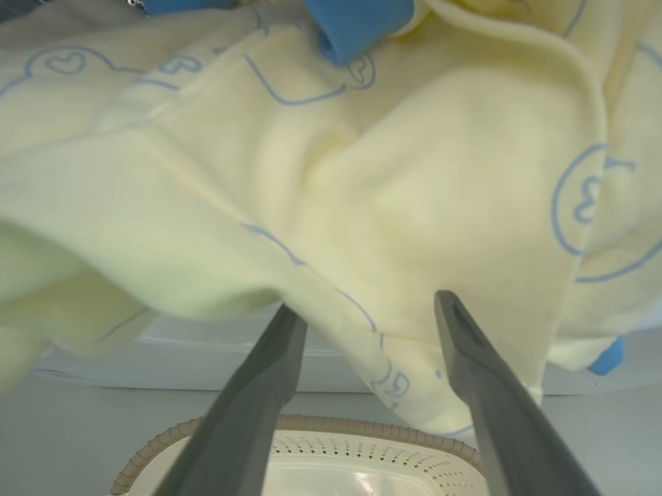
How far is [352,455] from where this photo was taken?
0.904 ft

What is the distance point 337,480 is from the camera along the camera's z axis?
300 mm

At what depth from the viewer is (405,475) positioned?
28.3cm

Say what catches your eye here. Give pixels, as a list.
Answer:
- clothes (339, 172)

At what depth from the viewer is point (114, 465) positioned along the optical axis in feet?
1.133

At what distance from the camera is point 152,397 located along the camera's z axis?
14.22 inches
